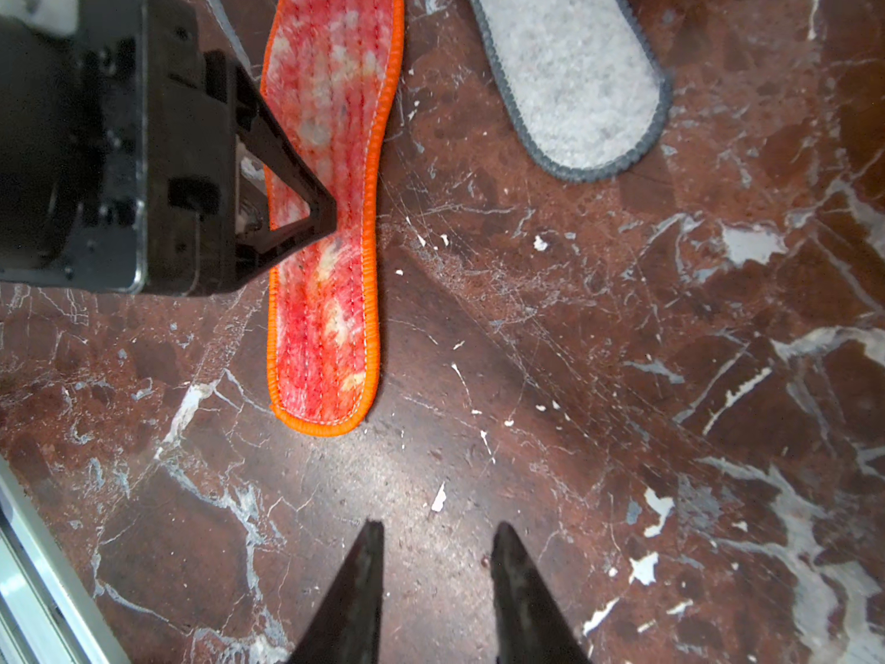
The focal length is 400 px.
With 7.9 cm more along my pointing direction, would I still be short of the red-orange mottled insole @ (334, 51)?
yes
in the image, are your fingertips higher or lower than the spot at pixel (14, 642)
higher
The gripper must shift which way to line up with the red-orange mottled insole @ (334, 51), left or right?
left
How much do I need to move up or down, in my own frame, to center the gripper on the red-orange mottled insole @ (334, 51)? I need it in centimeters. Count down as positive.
-10.8
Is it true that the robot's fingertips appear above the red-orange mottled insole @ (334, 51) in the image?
no
